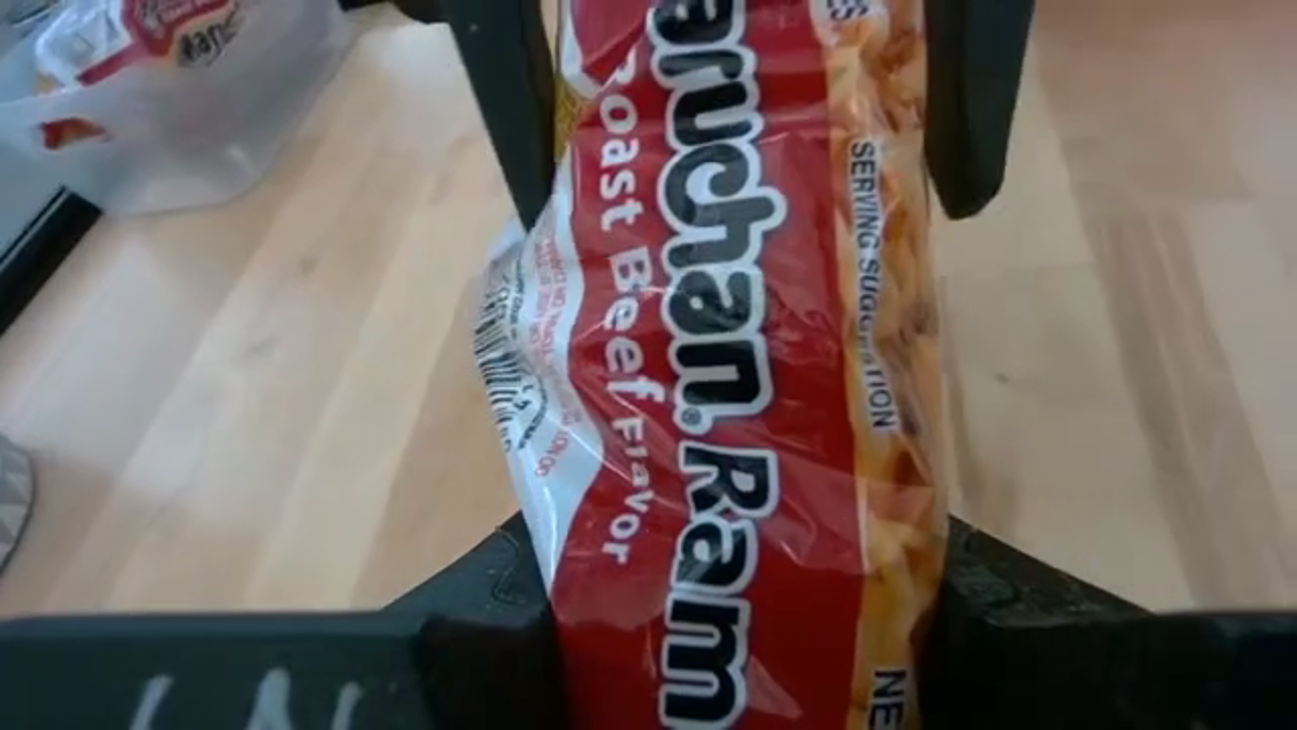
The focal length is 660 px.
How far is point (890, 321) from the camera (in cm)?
6.4
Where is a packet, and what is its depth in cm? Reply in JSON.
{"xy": [704, 345], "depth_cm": 6.4}
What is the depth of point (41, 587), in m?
0.254
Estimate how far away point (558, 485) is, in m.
0.067
